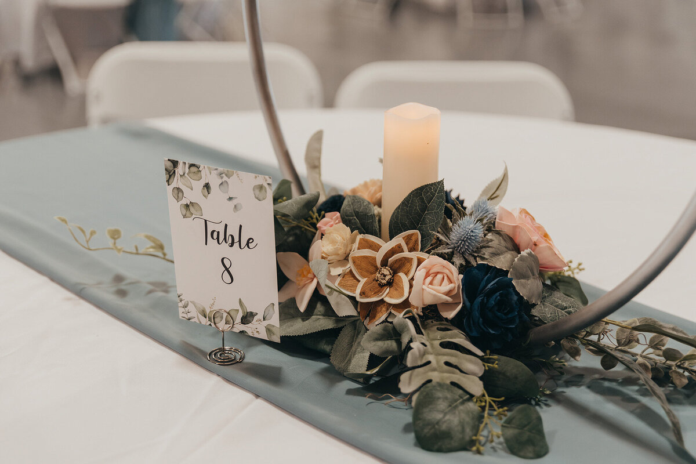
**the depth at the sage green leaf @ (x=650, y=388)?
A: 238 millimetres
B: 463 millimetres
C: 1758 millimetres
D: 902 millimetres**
D

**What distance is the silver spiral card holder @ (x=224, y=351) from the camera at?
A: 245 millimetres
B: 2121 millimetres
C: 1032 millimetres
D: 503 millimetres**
C

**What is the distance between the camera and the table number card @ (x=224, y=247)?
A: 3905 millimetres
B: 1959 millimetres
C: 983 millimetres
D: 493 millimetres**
C

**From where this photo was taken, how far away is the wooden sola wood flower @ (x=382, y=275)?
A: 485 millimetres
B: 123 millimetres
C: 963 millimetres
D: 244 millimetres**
C

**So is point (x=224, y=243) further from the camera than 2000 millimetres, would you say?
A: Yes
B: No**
B

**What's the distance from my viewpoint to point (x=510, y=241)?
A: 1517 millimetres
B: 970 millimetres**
B

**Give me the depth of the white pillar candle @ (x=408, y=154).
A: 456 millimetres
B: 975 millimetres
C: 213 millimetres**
B

